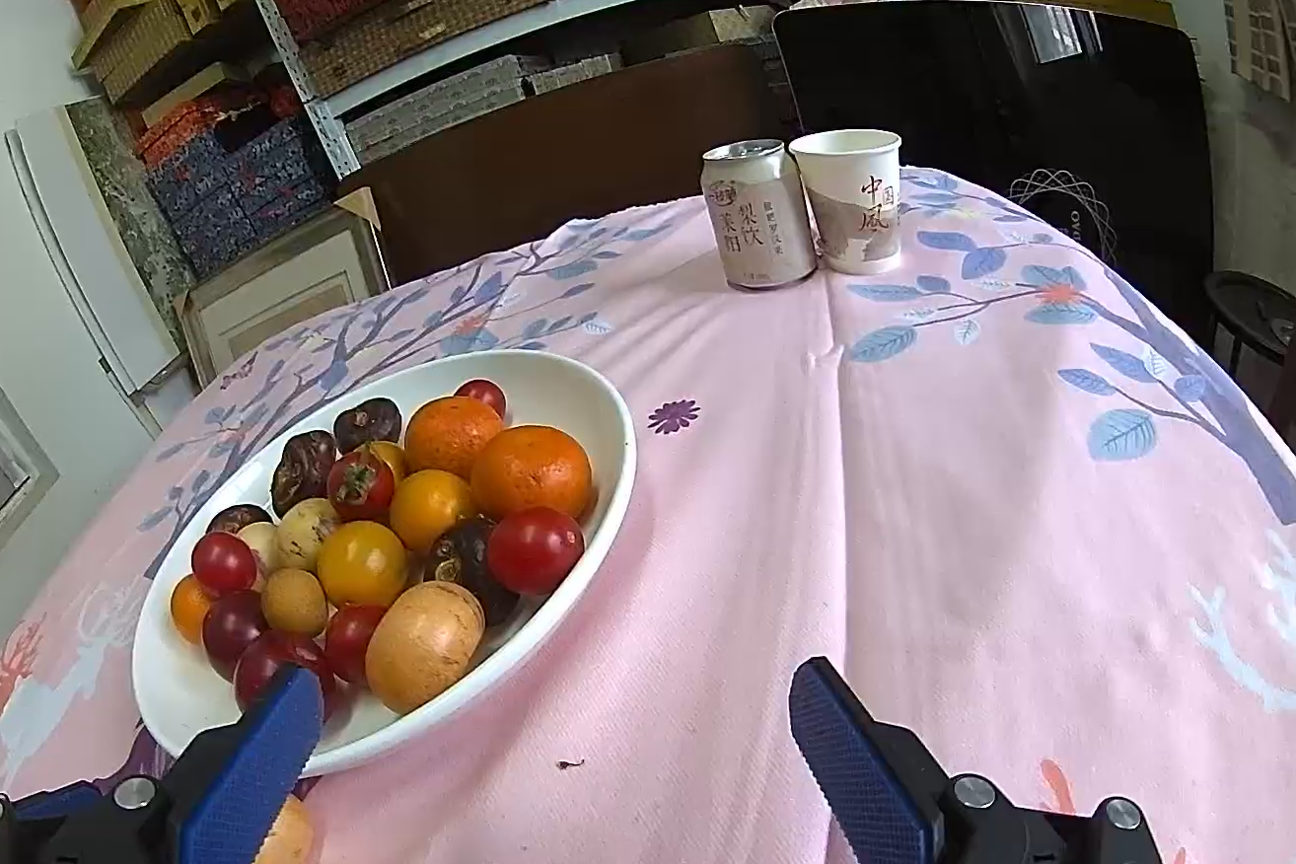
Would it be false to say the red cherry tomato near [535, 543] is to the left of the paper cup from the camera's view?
No
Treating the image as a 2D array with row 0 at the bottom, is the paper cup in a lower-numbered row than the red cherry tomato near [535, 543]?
No
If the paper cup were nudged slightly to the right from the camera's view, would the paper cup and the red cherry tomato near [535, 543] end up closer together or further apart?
Further apart
